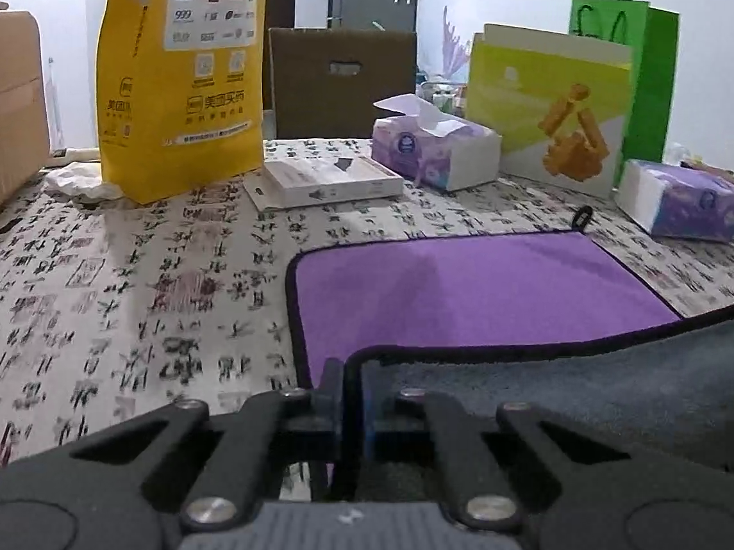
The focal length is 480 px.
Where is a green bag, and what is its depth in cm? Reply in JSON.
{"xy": [645, 77], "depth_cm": 52.9}
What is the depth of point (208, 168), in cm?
50.6
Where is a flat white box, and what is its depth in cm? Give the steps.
Pixel: (331, 182)
Edge pixels: (245, 188), (390, 173)
Apparent size = √((390 - 245)² + (188 - 173)²) = 146 px
Real size ≈ 15.8 cm
Depth = focal length × real size / apparent size = 480 × 15.8 / 146 = 51.9 cm
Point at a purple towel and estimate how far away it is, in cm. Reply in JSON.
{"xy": [472, 282], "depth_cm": 34.4}
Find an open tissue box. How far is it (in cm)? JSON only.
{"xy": [436, 144], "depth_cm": 51.1}
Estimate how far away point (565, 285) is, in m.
0.345
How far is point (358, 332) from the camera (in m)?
0.288
